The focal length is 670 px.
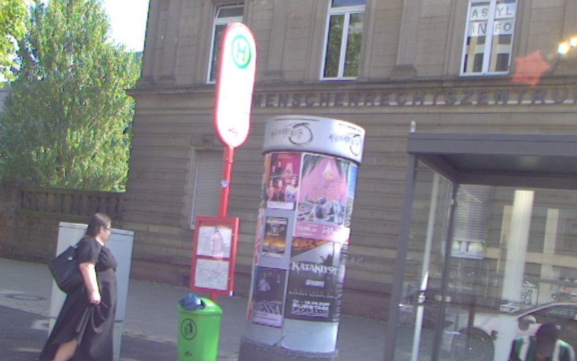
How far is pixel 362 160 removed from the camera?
24.4 feet

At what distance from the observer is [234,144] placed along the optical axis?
22.2 feet

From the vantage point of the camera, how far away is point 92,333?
19.4ft

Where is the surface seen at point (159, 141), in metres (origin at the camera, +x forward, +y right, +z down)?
(18.88, -3.66, -1.04)

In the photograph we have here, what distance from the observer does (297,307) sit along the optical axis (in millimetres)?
6902

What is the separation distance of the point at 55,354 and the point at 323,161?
327 centimetres

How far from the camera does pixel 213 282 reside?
6605mm

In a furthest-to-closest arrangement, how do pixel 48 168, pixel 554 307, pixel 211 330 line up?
pixel 48 168 > pixel 554 307 > pixel 211 330

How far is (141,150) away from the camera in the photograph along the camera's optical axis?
19.2 m

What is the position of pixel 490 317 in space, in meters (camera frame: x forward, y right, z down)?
(14.06, 4.23, 2.78)

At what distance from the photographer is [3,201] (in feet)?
70.5

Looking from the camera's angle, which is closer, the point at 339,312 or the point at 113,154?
the point at 339,312

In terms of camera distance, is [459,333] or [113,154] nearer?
[459,333]

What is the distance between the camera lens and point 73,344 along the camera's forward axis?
5.77m

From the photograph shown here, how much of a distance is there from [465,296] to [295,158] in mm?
8655

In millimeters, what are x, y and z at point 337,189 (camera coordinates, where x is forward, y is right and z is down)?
(7114, 504, 100)

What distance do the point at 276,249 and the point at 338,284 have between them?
2.52 ft

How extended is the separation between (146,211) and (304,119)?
41.1ft

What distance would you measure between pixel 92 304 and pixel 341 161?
293 cm

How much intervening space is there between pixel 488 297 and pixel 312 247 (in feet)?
27.7

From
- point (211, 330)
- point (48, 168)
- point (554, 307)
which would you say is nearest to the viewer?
point (211, 330)

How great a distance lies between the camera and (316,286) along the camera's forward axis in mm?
6977
